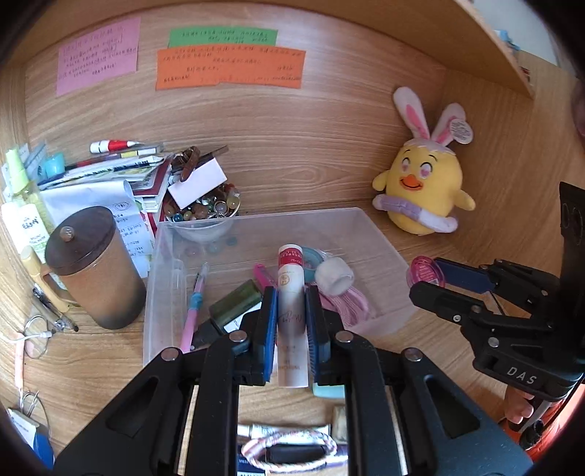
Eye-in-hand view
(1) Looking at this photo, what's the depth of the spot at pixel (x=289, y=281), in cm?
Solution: 12.2 cm
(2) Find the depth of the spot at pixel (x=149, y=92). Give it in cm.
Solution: 21.0 cm
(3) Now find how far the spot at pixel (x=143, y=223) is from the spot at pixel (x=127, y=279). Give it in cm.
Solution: 7.2 cm
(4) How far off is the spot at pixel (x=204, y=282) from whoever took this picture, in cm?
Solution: 24.8 cm
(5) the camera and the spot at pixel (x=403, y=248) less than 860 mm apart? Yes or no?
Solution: Yes
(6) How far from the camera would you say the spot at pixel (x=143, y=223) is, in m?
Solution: 0.221 m
